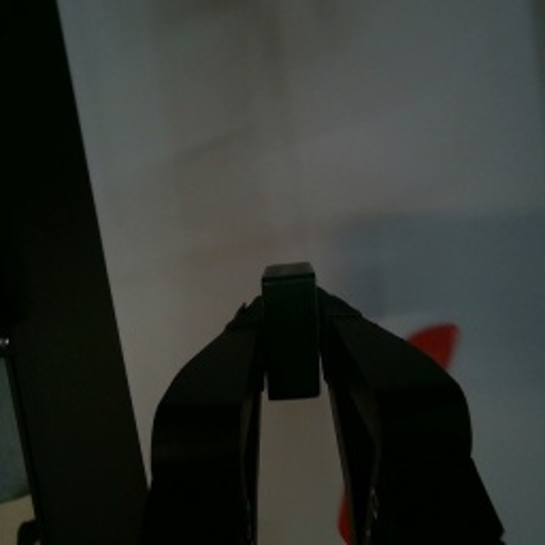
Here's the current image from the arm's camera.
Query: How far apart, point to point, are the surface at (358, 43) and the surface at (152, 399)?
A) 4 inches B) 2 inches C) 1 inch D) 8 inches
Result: D)
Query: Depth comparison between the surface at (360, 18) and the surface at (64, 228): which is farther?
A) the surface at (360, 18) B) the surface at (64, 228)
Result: B)
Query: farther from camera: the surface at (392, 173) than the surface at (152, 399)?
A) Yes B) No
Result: B)
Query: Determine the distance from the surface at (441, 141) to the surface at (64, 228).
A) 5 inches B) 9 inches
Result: B)
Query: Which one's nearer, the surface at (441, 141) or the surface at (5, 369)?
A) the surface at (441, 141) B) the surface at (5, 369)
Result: A)
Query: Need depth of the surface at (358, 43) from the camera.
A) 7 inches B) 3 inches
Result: A)
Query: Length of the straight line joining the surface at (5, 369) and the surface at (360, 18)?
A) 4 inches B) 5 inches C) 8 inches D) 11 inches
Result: D)
